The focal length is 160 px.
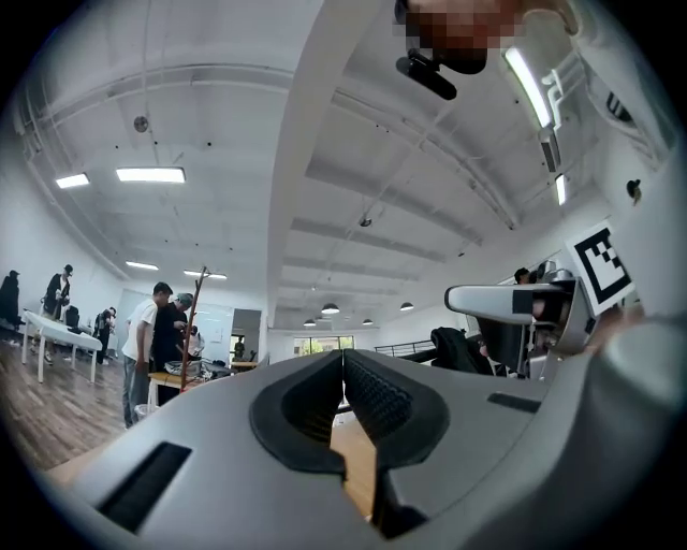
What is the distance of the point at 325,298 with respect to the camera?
7.28 metres

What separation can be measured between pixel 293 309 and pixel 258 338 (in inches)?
90.75

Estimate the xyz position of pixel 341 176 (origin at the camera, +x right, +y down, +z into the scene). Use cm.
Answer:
(-3.3, -175.1, 268.7)

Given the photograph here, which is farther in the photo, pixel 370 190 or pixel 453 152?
pixel 370 190

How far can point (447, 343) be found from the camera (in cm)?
104.2

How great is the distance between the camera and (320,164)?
2435 mm

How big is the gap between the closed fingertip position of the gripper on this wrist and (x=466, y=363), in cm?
137.6

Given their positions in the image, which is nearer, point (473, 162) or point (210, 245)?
point (473, 162)

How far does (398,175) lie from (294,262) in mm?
3814

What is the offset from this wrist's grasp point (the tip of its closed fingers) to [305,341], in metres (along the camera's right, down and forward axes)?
(-1.698, 2.949, 6.645)

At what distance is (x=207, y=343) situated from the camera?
420.8cm

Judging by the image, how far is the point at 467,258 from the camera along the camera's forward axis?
5424 mm

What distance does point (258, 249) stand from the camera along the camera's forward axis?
4.47 metres

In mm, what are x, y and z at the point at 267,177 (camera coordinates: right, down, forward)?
(-1374, -1732, 2540)

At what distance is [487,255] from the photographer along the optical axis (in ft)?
15.73

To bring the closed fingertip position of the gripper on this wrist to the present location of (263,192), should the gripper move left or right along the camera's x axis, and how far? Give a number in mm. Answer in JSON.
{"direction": "left", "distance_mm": 1583}

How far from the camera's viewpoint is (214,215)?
3.04 metres

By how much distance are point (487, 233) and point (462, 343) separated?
5.46 meters

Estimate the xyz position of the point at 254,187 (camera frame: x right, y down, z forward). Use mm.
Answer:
(-1698, -1644, 2671)

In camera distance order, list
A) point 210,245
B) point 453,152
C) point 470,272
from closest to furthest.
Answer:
point 453,152 < point 210,245 < point 470,272

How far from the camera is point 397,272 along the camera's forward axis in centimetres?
656.1

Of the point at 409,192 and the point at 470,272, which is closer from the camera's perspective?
the point at 409,192

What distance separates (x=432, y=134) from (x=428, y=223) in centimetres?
261.7

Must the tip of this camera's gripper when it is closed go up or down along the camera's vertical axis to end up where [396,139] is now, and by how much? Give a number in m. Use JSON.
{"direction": "up", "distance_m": 2.140}

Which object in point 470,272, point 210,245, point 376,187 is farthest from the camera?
point 470,272

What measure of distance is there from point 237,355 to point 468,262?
918.1 cm

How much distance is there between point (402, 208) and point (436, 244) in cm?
259.2
